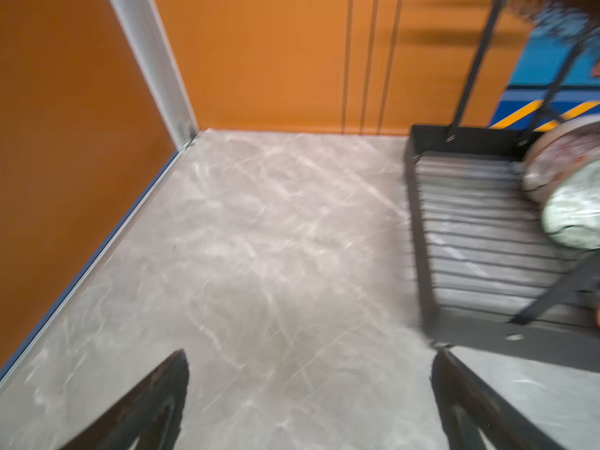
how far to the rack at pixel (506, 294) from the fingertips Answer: My estimate: 27.0 cm.
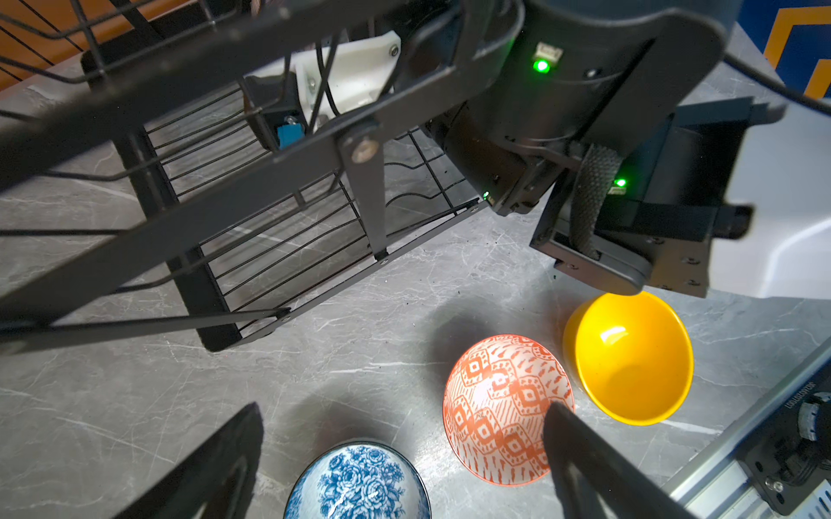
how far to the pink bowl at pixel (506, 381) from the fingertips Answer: My estimate: 23.8 cm.
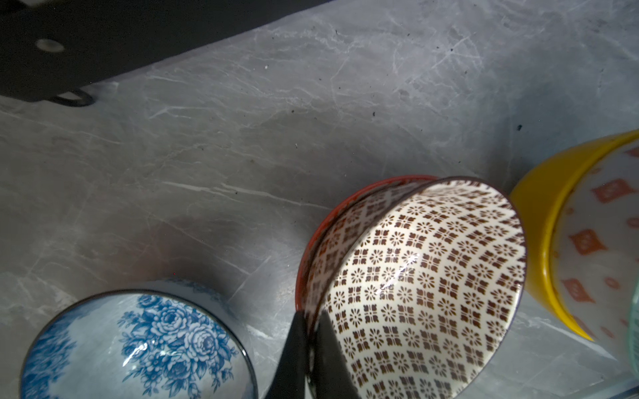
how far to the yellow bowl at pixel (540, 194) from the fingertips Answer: My estimate: 14.3 cm.
